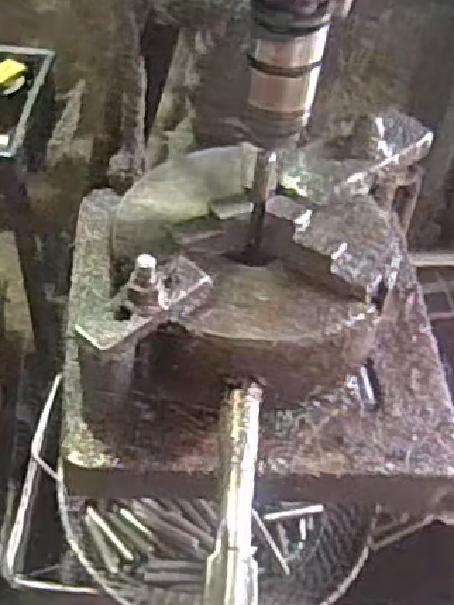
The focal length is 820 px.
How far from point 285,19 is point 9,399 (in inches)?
26.58

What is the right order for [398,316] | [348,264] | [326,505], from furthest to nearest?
[326,505], [398,316], [348,264]

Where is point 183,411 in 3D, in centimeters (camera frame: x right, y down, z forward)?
(-3.0, 7.4, 55.8)

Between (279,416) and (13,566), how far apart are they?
1.289ft

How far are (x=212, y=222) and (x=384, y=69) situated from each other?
1.06 meters

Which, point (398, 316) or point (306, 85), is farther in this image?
point (398, 316)

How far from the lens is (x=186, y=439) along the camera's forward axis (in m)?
0.55

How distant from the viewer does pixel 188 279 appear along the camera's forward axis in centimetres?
51.9

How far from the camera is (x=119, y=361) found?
1.629ft

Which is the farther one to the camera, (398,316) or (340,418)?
(398,316)

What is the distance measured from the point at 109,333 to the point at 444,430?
245 mm

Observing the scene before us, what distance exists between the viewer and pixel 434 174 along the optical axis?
1419 mm

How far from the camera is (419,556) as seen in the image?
1.18m

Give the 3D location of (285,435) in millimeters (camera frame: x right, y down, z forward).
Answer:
(38, 90, 559)

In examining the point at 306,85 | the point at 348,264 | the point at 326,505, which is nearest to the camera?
the point at 306,85

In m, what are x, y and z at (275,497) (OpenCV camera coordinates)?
(0.052, 0.214, 0.908)

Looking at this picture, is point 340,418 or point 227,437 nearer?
point 227,437

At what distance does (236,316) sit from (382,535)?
0.39 m

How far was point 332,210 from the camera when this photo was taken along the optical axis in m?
0.59

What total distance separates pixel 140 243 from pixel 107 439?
13.6 cm

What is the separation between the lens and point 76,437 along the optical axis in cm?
54.0

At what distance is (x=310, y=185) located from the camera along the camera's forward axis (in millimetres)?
602

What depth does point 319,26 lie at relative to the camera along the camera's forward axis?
0.46m
